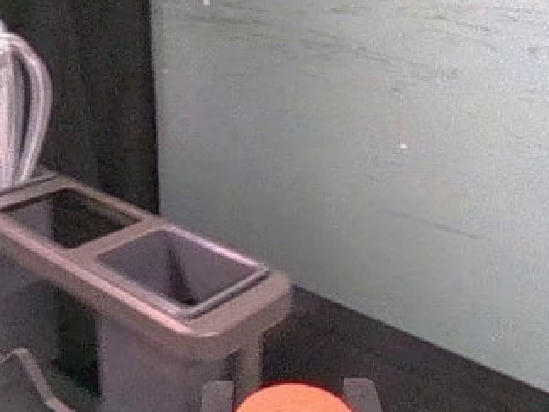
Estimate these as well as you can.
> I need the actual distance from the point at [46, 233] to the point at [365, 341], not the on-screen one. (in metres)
Roughly 0.270 metres
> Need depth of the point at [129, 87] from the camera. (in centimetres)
Roughly 101.6 centimetres
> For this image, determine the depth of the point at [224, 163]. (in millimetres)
Roughly 1017 millimetres
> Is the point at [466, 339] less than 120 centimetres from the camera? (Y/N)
Y
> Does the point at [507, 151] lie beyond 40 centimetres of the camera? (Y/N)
Y
